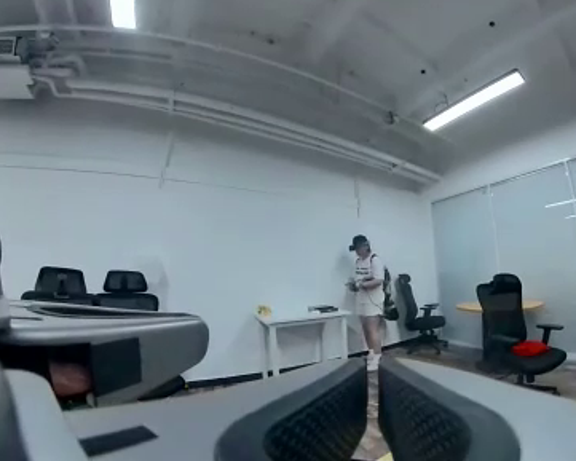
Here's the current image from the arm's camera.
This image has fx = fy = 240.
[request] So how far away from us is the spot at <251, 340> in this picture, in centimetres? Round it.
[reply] About 253 cm
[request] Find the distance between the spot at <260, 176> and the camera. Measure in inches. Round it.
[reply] About 114 in
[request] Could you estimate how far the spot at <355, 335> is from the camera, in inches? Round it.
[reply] About 114 in
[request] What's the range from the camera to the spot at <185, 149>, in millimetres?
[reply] About 2666 mm
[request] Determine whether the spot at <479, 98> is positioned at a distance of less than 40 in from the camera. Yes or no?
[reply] No
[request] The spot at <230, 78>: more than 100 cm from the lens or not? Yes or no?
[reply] Yes
